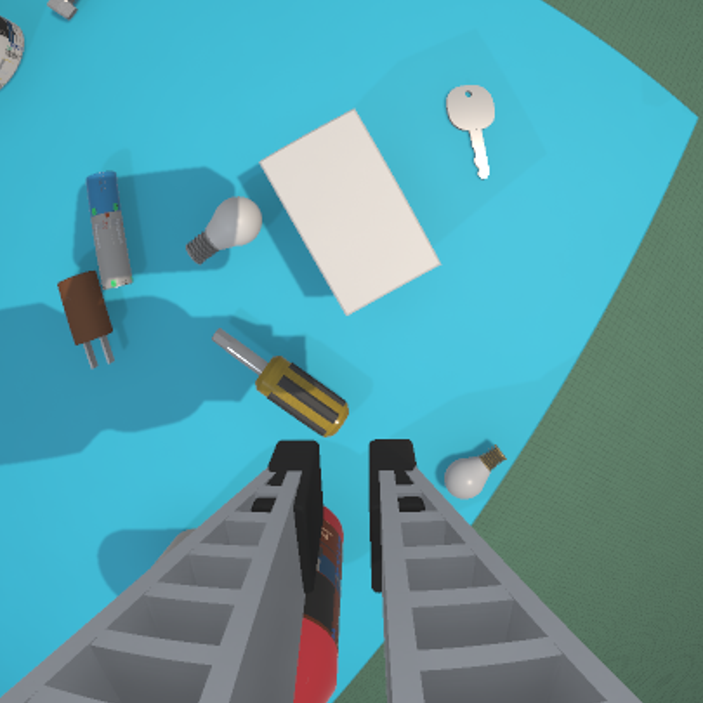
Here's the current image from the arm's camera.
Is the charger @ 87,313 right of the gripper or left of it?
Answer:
Left
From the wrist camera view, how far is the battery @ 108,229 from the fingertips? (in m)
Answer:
~0.211 m
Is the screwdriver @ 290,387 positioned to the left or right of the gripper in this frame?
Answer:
Left
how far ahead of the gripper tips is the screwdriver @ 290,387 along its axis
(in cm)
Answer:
~14.1 cm
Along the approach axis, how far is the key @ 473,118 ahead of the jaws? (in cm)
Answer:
~16.7 cm
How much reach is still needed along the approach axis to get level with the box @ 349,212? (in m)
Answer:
~0.095 m
